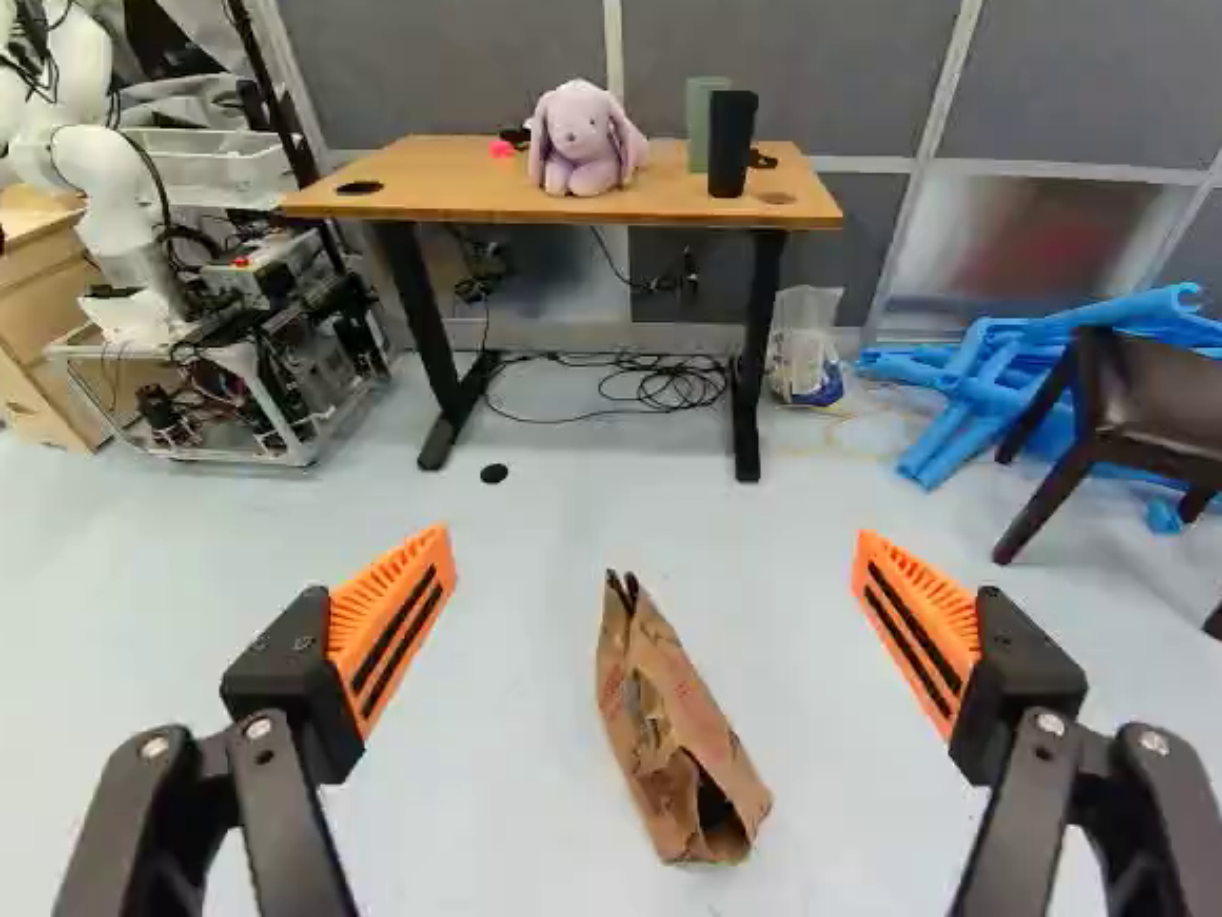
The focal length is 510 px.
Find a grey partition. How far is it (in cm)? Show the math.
Position in the image: (807, 32)
Opposite edges: (627, 26), (947, 38)
Size in pixels = sqrt((947 - 627)**2 + (38 - 26)**2) = 320 px
Physical size ~ 77.7 cm
Distance = focal length * physical size / size in pixels = 510 * 77.7 / 320 = 123.8 cm
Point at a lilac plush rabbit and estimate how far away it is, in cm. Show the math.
Position in the image: (582, 142)
Opposite edges: (531, 176), (624, 110)
Size in pixels = sqrt((624 - 531)**2 + (176 - 110)**2) = 114 px
Physical size ~ 20.9 cm
Distance = focal length * physical size / size in pixels = 510 * 20.9 / 114 = 93.5 cm
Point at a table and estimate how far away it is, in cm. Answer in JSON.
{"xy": [443, 167], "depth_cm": 110.9}
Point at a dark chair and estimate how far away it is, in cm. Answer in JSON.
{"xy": [1176, 414], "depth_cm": 90.3}
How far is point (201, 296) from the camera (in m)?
1.154
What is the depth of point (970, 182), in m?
1.415
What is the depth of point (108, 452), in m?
1.407
